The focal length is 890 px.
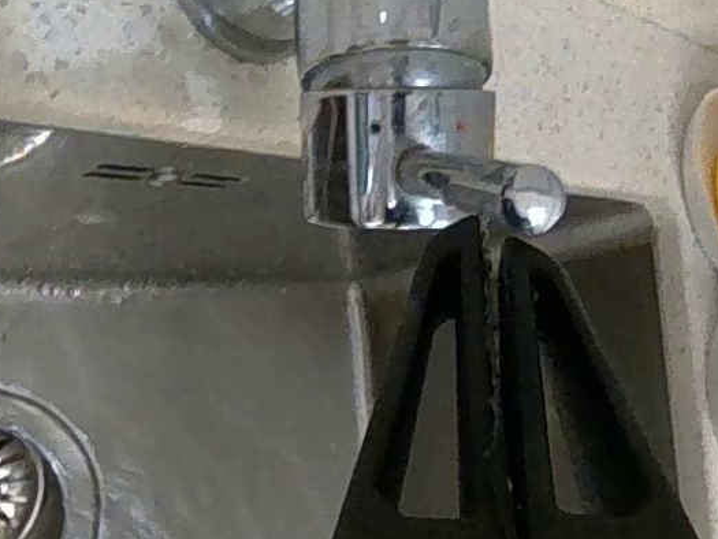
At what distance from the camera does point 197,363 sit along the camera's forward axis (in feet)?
1.65

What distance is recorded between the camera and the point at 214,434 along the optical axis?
1.627 ft

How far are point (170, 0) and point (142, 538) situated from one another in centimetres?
30.3

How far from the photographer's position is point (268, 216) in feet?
1.23

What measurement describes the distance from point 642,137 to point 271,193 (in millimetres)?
205

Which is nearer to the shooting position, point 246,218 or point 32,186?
point 32,186

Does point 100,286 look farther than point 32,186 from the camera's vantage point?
Yes

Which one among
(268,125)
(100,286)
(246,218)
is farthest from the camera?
(100,286)

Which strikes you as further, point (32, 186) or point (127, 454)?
point (127, 454)

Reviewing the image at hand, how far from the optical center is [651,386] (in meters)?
0.45

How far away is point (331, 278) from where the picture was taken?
567 mm

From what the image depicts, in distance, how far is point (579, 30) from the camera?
40.2 cm

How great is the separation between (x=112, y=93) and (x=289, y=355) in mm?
326

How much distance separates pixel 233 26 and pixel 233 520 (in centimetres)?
31.5

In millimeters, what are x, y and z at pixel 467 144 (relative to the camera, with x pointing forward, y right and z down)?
(223, 27, -31)

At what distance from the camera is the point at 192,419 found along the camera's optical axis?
48.9 cm

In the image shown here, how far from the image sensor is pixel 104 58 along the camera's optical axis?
23.4 cm

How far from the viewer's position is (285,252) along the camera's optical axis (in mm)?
467

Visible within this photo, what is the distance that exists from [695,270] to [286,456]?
254 millimetres

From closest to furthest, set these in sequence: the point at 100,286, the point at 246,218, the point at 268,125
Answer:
1. the point at 268,125
2. the point at 246,218
3. the point at 100,286

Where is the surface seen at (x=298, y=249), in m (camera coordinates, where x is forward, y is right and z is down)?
(0.464, -0.030, -0.010)

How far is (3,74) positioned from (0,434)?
257 millimetres

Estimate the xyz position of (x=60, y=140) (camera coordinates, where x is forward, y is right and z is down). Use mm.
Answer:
(238, -78, -34)
